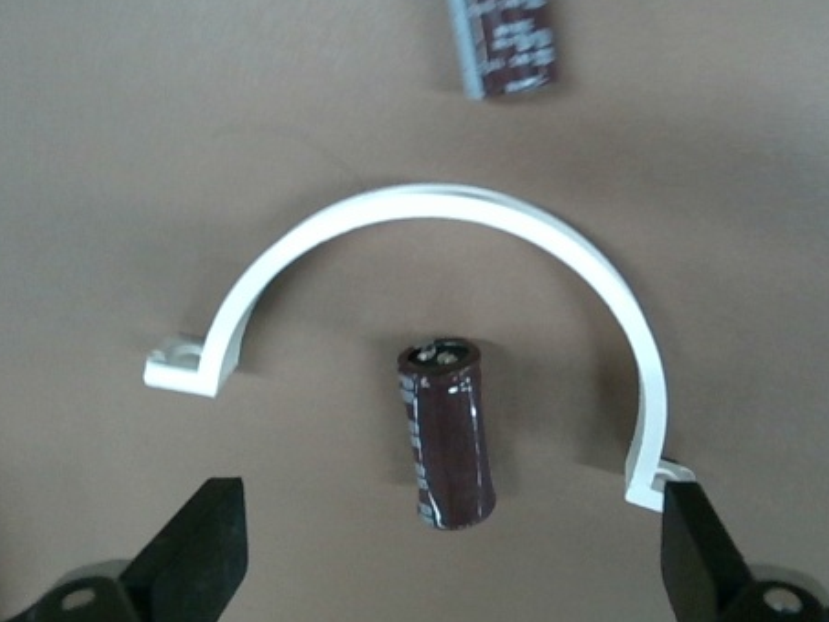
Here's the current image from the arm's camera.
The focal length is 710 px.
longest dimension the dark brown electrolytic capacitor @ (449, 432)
67 millimeters
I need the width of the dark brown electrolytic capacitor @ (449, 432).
25 millimeters
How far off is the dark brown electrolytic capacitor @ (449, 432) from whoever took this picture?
241 millimeters
